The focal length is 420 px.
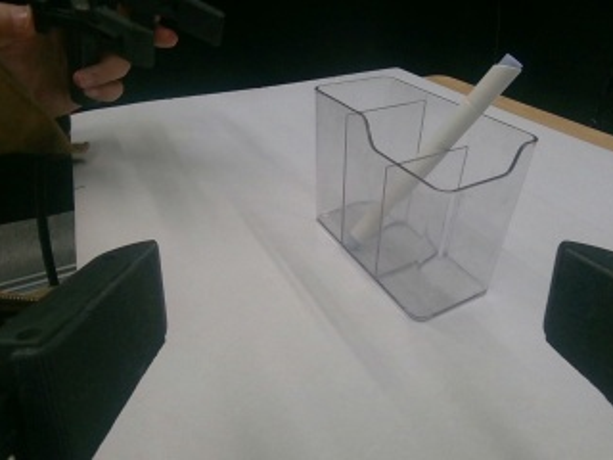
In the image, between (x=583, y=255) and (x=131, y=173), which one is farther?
(x=131, y=173)

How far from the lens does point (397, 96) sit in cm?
28.2

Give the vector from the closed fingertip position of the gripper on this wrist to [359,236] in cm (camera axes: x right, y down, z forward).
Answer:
(2.4, -0.2, 15.6)

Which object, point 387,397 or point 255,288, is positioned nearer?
point 387,397

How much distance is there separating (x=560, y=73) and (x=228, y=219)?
197.1 cm

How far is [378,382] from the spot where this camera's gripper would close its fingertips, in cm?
11.9

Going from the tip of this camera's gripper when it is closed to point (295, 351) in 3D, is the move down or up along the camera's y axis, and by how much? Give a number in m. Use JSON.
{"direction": "down", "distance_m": 0.058}

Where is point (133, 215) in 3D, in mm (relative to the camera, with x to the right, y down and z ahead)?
(-136, -11, 327)

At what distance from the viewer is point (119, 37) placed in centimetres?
26.4

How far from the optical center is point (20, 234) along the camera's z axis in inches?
52.83

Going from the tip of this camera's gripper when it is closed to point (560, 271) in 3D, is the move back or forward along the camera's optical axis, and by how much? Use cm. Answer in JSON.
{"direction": "back", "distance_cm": 3.2}

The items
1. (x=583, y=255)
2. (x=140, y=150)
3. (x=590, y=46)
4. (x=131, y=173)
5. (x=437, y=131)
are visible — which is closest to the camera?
(x=583, y=255)

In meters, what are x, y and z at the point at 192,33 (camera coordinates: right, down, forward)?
(-0.093, -0.161, 0.341)

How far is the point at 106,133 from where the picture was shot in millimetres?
462

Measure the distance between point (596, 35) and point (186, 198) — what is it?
2.092 meters

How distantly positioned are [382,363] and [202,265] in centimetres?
13.4

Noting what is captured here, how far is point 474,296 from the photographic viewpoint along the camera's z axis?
0.251m

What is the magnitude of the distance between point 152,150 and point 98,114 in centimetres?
14.0

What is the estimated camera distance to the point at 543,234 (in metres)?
0.311

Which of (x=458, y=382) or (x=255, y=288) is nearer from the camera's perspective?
(x=458, y=382)

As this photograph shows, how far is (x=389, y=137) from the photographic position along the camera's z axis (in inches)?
10.66

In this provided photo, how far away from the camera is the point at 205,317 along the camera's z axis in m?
0.240

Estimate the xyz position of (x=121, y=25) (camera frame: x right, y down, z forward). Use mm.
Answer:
(-115, -127, 258)

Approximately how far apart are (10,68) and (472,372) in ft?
1.323

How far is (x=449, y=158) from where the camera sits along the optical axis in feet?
0.794

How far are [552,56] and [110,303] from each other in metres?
2.100

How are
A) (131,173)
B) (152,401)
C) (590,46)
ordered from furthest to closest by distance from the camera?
(590,46), (131,173), (152,401)
